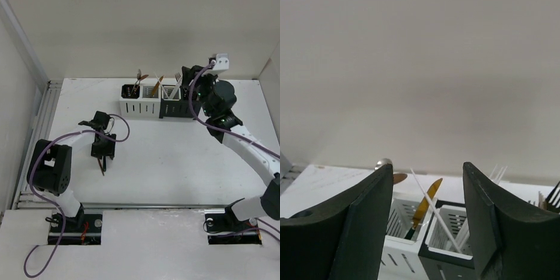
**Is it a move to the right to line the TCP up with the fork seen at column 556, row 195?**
Yep

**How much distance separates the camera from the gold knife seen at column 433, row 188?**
425mm

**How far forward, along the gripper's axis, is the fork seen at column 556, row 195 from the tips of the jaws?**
80mm

